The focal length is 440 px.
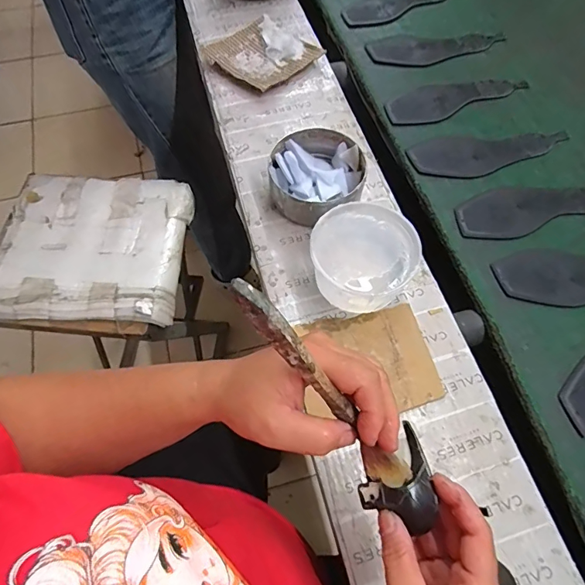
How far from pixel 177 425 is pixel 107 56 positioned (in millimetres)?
746

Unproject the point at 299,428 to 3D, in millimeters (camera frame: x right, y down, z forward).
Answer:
(4, 79, 256)

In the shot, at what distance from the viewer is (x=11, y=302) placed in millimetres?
680

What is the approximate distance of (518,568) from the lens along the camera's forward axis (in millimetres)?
387

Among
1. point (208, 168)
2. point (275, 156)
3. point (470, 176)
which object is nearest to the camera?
point (275, 156)

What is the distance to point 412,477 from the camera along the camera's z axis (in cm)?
29.5

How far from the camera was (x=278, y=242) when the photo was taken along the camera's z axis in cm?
54.3

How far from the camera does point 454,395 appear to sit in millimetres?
456

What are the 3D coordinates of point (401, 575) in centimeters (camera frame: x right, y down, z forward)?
(6.6, 17.0, 26.4)

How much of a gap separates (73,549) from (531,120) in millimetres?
757

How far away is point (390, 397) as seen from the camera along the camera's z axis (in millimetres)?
277

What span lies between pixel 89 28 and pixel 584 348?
894 millimetres

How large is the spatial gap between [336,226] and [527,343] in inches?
10.11

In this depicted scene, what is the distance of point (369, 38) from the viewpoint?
75.9cm

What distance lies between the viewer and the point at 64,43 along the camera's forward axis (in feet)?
2.655

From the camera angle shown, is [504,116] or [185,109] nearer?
[504,116]

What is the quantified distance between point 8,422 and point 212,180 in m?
0.792

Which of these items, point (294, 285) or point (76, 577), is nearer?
point (76, 577)

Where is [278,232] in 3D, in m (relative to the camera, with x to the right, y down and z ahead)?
(-0.018, -0.075, 0.548)

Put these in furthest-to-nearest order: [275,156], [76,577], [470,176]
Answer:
[470,176]
[275,156]
[76,577]

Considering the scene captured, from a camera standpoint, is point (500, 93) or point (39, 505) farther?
point (500, 93)

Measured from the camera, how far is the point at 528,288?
53.3 cm

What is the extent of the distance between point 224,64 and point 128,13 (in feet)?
0.743
